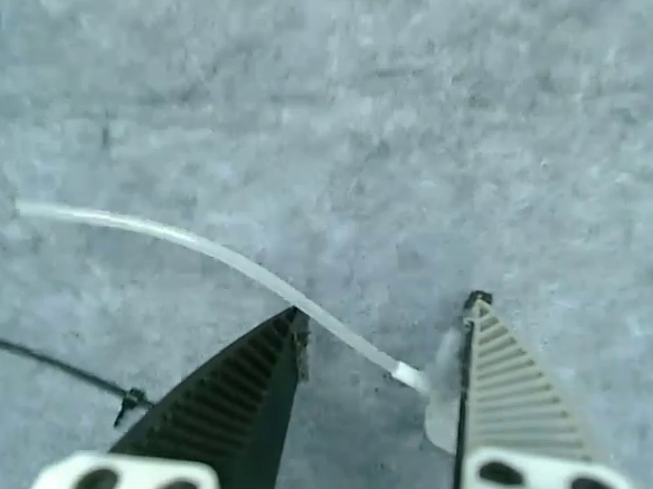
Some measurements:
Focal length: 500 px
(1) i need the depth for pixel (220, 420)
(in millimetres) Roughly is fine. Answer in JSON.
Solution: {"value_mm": 92}
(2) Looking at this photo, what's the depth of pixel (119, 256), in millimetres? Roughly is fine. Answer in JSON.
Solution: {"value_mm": 127}
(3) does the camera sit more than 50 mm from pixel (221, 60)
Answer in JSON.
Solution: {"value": true}
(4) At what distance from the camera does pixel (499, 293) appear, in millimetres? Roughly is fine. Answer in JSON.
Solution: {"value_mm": 121}
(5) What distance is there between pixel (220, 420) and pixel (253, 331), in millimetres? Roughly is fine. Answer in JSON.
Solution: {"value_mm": 27}
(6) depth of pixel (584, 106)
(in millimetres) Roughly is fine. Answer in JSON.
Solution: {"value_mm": 104}
